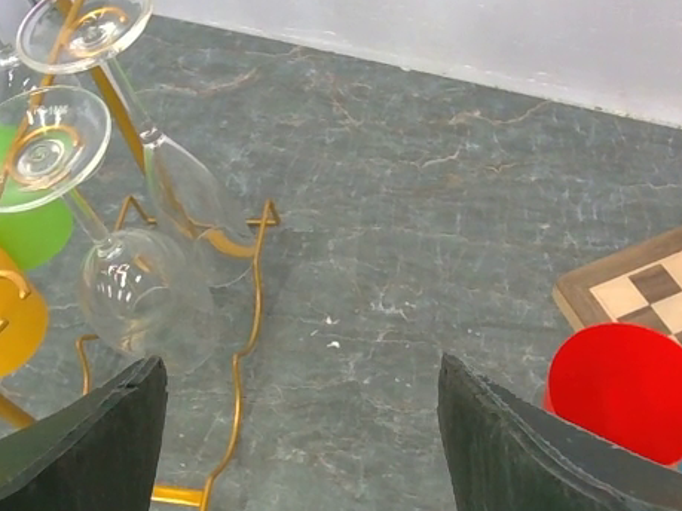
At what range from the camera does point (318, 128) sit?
2.383 feet

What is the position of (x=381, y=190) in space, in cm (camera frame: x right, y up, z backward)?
(4.0, 6.5, -66.3)

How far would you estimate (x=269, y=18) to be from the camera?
32.21 inches

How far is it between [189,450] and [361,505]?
153 millimetres

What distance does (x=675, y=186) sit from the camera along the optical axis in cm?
62.2

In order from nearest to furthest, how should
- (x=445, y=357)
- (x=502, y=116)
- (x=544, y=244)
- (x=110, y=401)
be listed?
(x=110, y=401) < (x=445, y=357) < (x=544, y=244) < (x=502, y=116)

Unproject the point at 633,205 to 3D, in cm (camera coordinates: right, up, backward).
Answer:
(27.1, 4.6, -61.5)

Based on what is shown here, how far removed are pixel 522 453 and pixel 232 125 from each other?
697 mm

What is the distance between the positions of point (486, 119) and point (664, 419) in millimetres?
415

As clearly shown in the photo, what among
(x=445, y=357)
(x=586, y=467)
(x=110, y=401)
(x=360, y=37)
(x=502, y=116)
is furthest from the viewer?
(x=360, y=37)

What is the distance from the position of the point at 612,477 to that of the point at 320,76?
739 mm

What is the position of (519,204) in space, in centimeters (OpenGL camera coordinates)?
(17.1, 4.9, -63.3)

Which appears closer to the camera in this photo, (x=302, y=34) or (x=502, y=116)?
(x=502, y=116)

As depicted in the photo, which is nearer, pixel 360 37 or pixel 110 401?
pixel 110 401

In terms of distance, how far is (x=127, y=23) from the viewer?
30.2cm

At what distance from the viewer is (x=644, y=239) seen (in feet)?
1.946

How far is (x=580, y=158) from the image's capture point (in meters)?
0.655

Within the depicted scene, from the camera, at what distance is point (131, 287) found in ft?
1.104

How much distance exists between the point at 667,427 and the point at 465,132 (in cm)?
40.8

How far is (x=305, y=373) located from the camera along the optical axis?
55.8 centimetres

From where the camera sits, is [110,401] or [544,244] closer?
[110,401]

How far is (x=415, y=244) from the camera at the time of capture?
2.039 ft

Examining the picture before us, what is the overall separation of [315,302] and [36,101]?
35.5 centimetres
